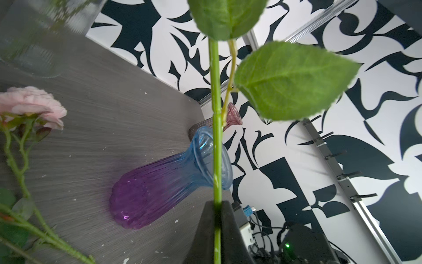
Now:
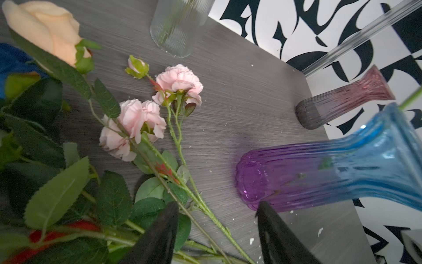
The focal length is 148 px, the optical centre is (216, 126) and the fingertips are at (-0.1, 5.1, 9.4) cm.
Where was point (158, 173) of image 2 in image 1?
out of view
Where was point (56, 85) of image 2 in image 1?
out of view
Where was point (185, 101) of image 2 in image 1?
[41, 125]
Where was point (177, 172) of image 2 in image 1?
[13, 208]
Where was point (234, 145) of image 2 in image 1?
[113, 169]
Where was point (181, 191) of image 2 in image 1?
[17, 230]
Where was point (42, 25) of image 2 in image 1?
out of view
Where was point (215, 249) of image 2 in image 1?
out of view
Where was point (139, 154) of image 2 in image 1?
out of view
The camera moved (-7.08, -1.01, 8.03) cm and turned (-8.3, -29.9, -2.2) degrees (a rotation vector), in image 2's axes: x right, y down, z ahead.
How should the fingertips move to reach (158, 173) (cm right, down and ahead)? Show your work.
Match in image 1: out of view, so can't triangulate
Depth ≈ 18.5 cm
Right of the camera ≈ -7.2 cm
Down from the camera ≈ 5.5 cm
From the fingertips = (right, down, depth) - fingertips = (-7.2, 5.5, 18.5) - (-0.1, 5.1, 9.4) = (-7.1, 0.4, 9.1) cm
Would the fingertips close on that exact spot? no
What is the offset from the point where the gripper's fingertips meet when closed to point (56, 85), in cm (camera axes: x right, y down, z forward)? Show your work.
Match in image 1: out of view, so can't triangulate
Depth ≈ 13.6 cm
Right of the camera ≈ -14.8 cm
Down from the camera ≈ -3.5 cm
From the fingertips = (right, down, depth) - fingertips = (-14.8, -3.5, 13.6) - (-0.1, 5.1, 9.4) = (-14.7, -8.6, 4.2) cm
Would the fingertips close on that exact spot? no
